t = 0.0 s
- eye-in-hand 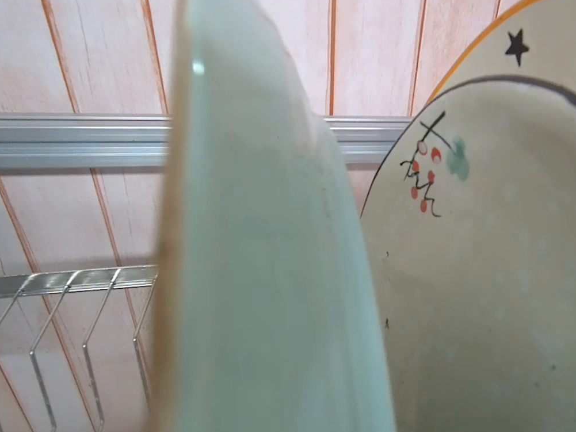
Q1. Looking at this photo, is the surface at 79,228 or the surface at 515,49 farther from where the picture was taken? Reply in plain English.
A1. My answer is the surface at 79,228.

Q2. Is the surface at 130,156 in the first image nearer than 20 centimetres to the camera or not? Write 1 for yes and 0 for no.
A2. 0

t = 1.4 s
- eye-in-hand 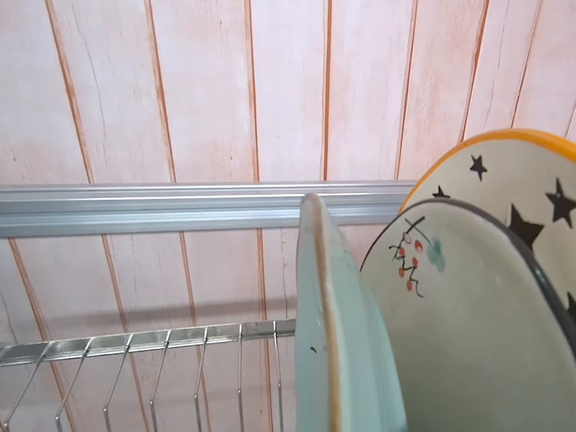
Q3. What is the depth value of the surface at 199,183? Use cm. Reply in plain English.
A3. 38.6 centimetres, roughly.

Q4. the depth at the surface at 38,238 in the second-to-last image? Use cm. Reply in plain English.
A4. 40.8 centimetres, roughly.

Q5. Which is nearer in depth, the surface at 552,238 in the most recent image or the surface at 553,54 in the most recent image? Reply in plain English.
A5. It looks like the surface at 552,238 in the most recent image is nearer.

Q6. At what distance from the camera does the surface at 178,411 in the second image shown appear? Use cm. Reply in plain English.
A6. About 48.8 centimetres.

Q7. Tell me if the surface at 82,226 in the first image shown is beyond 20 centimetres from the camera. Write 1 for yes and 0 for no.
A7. 1

